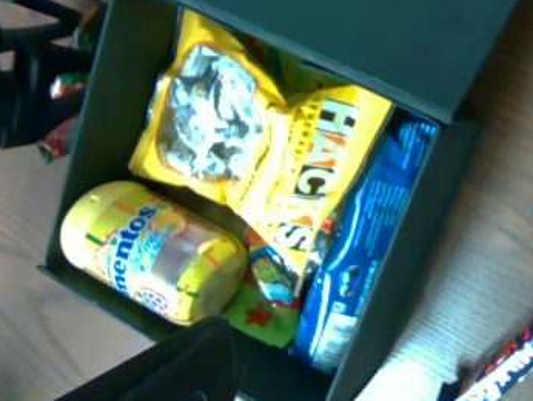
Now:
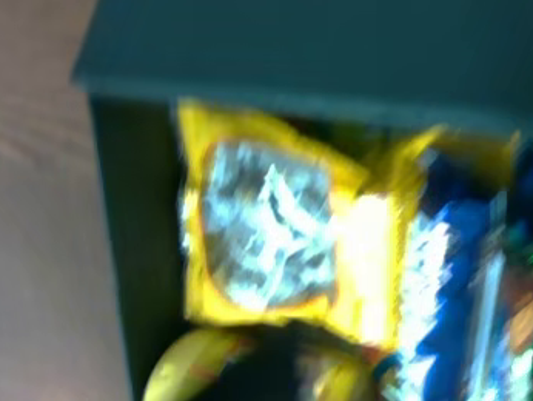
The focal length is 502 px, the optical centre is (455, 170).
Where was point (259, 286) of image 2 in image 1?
[189, 159]
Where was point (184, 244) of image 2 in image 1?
[149, 111]
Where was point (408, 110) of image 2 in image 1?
[327, 63]
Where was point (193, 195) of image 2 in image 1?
[168, 77]
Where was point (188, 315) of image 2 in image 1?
[131, 165]
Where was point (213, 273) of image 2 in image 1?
[159, 139]
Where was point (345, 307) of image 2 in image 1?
[245, 191]
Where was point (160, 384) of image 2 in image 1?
[87, 205]
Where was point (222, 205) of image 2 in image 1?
[182, 92]
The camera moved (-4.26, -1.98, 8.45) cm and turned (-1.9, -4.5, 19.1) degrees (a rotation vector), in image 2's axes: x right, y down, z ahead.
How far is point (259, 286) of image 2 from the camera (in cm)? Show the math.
Match in image 1: (189, 159)
Lens distortion: small
Corrected for the turn = (189, 159) rotated by (1.9, 4.5, -19.1) degrees = (245, 221)
Parallax in y = 221 - 286 = -65 px
Pixels from centre = 221 - 170 = 51 px
Depth = (focal length * move down - pixels from centre * move ahead) / parallax = (502 * (-1.98) - 51 * 8.45) / (-65) = (-993.96 - 430.95) / (-65) = -1424.91 / (-65) = 21.9 cm
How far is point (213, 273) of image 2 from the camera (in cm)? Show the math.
Match in image 1: (159, 139)
Lens distortion: small
Corrected for the turn = (159, 139) rotated by (1.9, 4.5, -19.1) degrees = (213, 212)
Parallax in y = 212 - 273 = -61 px
Pixels from centre = 212 - 170 = 42 px
Depth = (focal length * move down - pixels from centre * move ahead) / parallax = (502 * (-1.98) - 42 * 8.45) / (-61) = (-993.96 - 354.9) / (-61) = -1348.86 / (-61) = 22.1 cm
